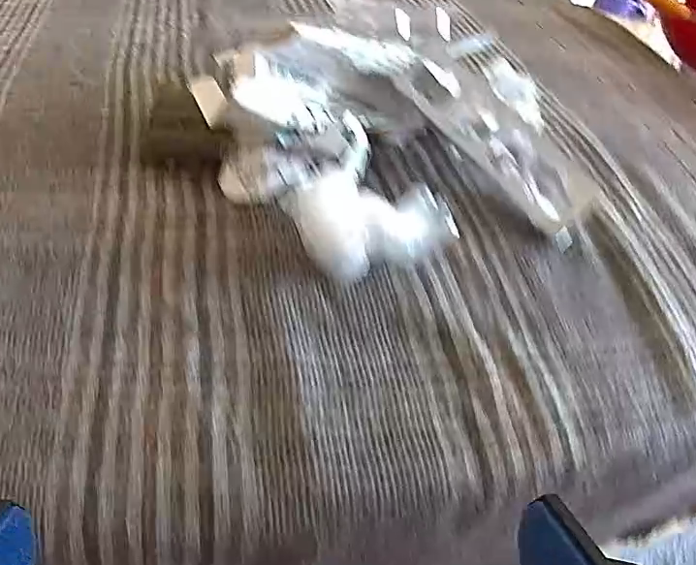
Q: whether point (97, 168) is farther from the viewer than point (516, 464)
A: Yes
Q: whether point (23, 179) is farther from the viewer than point (501, 64)
A: No
Q: So how far away from us is point (663, 336) in this picture? Report lengths in millimeters.
A: 242 mm
Q: Work out how far point (628, 333) is from the camera's viewpoint. Report lengths in millimeters.
A: 239 mm
Q: What's the camera's distance to point (157, 125)? Report lengths in millimeters.
A: 265 mm
